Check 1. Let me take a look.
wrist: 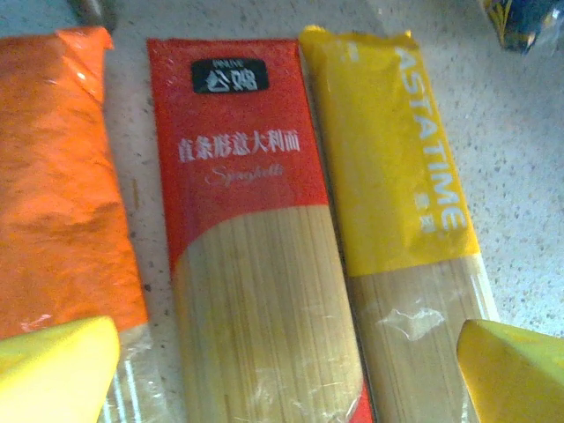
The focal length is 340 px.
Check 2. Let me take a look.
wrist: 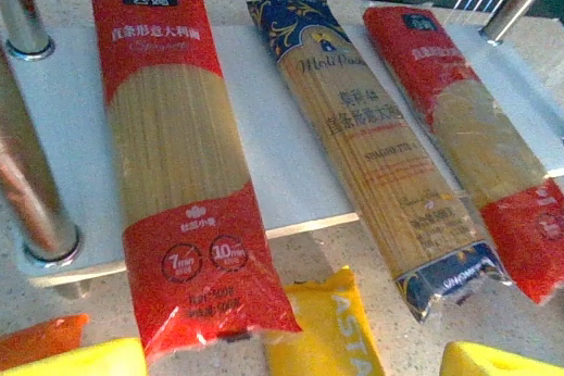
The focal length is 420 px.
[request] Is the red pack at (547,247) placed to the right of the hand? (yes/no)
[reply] Yes
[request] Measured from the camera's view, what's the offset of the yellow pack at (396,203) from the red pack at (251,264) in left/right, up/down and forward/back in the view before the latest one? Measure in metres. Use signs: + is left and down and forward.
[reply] (-0.076, -0.029, +0.021)
